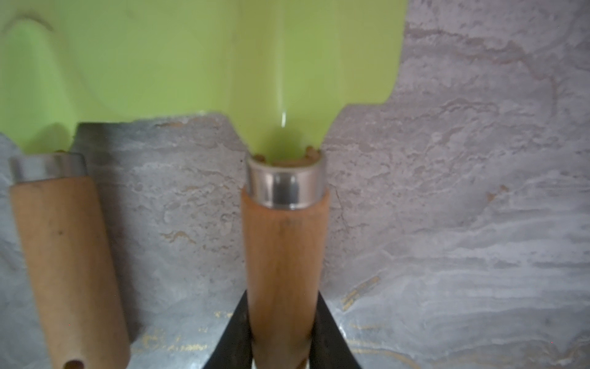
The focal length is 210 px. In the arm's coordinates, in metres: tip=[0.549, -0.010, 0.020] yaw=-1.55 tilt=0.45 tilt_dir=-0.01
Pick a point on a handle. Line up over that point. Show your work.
Handle: at (56, 206)
Spot straight below the gripper: (284, 296)
Gap right in the image ≈ -0.080 m
Gap up in the image ≈ 0.043 m
Image right, in the arm's axes = (cos(yaw), sin(yaw)) = (cos(-1.55), sin(-1.55)) = (0.021, -1.000)
Image up, in the arm's axes = (-sin(yaw), cos(yaw)) = (1.000, 0.021)
Move = gap right · image right + gap up · image up = -0.080 · (0.021, -1.000) + 0.043 · (1.000, 0.021) = (0.041, 0.081) m
New position = tip + move = (0.549, -0.010) + (0.041, 0.081) = (0.590, 0.071) m
Distance to move = √(0.041² + 0.081²) = 0.091 m
Lined up already (within 0.02 m)? 0.091 ≥ 0.02, so no
